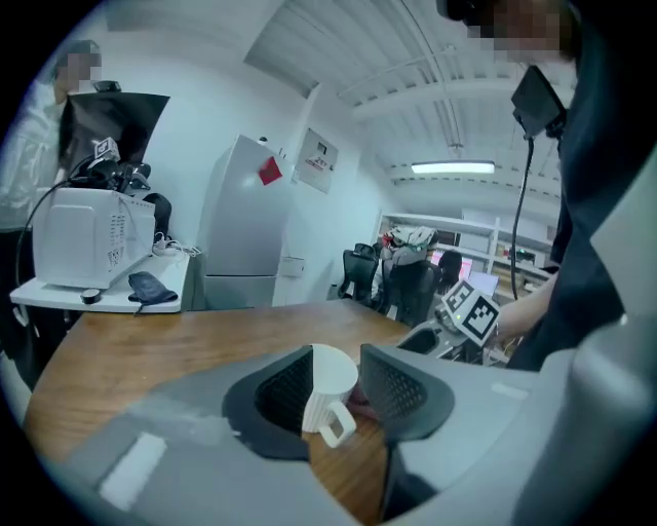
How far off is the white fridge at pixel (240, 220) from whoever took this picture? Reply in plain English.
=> Close to 85 cm.
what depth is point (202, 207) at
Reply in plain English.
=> The depth is 97 cm.
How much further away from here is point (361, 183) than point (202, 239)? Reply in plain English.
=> Approximately 130 cm.
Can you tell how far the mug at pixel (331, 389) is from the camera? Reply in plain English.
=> About 15 cm from the camera.
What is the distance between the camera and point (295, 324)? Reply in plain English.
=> Around 45 cm.
